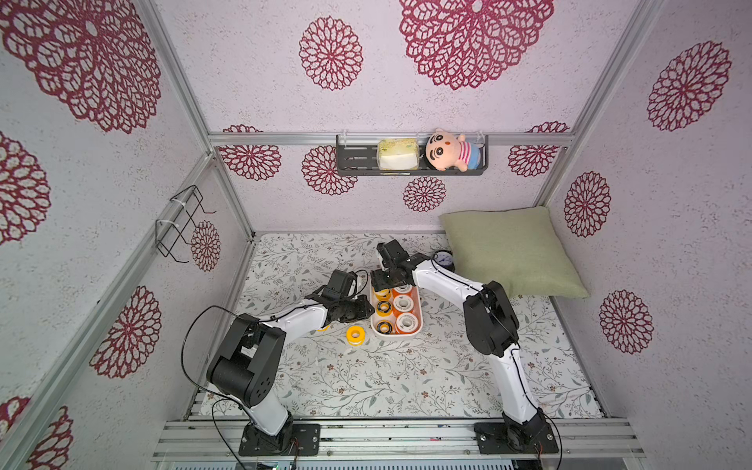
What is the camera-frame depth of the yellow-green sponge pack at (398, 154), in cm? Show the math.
Physical span: about 12.9 cm
Opposite edges: (377, 154), (418, 154)
Span in the image = 418 - 377 = 41 px
Focal length: about 290 px
Distance = focal length * physical span / span in the image = 290 * 12.9 / 41 = 91.2 cm
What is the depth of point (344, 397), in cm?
82.9
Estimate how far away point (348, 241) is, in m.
1.217
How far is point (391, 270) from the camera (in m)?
0.856
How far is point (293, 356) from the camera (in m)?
0.901
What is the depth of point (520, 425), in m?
0.649
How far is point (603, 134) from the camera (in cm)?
86.8
